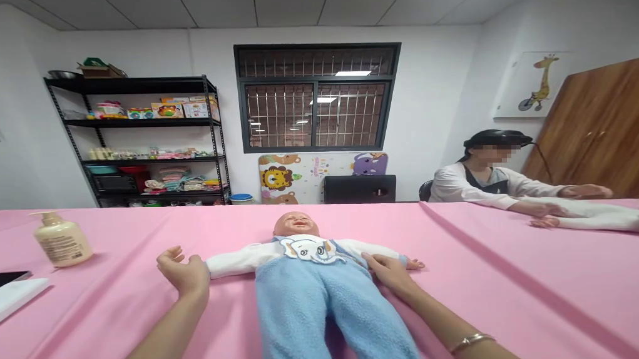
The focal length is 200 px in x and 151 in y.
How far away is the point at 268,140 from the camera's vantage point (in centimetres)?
258.0

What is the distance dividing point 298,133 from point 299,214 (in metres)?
2.347

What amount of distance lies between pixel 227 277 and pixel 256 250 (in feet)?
0.303

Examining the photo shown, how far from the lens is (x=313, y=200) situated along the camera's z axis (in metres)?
2.552

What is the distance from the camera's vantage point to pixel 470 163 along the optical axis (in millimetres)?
1372

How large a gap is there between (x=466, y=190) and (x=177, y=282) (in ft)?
4.293

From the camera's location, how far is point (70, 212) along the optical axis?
69.7 cm

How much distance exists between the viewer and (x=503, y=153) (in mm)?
1315

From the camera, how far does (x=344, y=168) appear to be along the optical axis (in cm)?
265.3

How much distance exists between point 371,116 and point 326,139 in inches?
24.90

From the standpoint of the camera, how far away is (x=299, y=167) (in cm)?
243.0

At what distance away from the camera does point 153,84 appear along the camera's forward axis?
1.707 m

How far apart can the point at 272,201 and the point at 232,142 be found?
3.540 ft

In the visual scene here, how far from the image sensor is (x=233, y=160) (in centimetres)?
231.5

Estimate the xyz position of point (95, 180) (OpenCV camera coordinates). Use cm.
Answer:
(-265.4, -1.5, 191.8)

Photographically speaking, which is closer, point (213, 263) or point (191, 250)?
point (213, 263)

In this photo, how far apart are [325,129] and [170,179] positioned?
2195 mm

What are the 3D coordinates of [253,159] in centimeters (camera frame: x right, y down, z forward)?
(-77.0, -31.7, 227.6)

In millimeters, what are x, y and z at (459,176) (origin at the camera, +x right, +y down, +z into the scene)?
(744, -8, 1288)
